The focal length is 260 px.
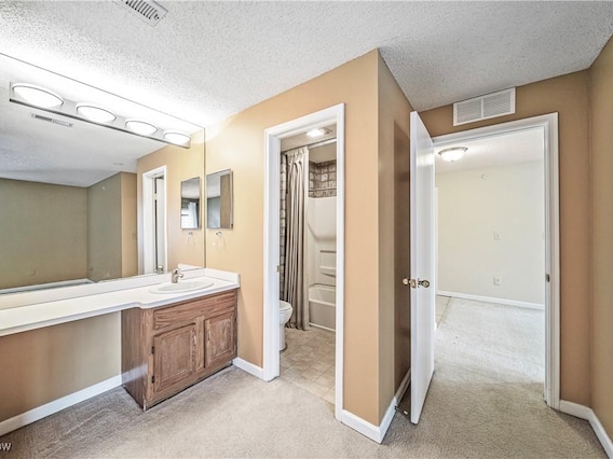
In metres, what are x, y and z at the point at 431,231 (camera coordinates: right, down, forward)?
(1.04, 0.01, 2.20)

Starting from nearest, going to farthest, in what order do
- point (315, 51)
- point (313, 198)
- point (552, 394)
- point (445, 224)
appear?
point (315, 51), point (552, 394), point (313, 198), point (445, 224)

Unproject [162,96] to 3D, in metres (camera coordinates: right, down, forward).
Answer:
(-1.20, -1.10, 2.08)

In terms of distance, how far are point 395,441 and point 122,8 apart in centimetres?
281

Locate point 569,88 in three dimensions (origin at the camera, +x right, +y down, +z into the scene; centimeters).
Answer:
(185, -99, 189)

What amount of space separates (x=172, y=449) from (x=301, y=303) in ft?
6.74

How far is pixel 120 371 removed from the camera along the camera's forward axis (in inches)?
80.6

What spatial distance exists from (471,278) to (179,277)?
501 cm

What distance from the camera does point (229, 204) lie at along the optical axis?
96.0 inches

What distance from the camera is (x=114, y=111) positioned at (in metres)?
2.13

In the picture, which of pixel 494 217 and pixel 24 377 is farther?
pixel 494 217

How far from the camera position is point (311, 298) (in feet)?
11.8

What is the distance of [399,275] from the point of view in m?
2.05

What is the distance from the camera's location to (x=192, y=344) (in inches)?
78.7

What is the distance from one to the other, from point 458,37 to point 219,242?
238 centimetres

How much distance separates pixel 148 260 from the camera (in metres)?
2.38

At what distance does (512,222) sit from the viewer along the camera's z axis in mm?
4603

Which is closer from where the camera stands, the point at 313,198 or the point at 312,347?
the point at 312,347

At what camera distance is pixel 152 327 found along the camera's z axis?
1750mm

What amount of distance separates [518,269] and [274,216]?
15.2 ft

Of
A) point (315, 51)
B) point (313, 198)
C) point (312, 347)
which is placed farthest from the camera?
point (313, 198)

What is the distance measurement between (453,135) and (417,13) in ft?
4.04

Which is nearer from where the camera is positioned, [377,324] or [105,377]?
[377,324]
